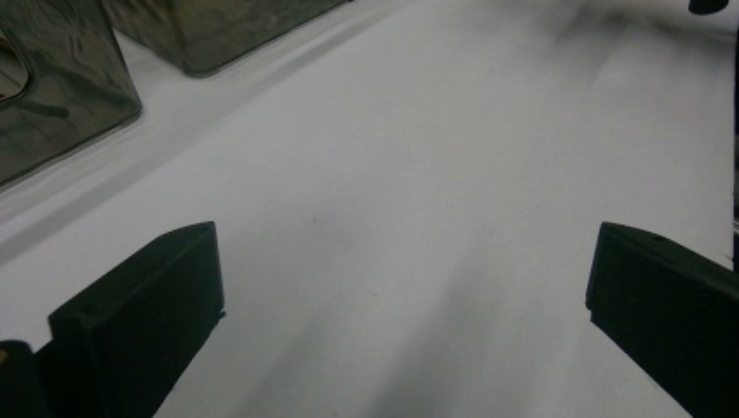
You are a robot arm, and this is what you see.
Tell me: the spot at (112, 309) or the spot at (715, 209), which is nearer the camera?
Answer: The spot at (112, 309).
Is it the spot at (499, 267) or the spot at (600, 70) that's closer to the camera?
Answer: The spot at (499, 267).
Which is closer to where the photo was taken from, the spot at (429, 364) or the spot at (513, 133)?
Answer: The spot at (429, 364).
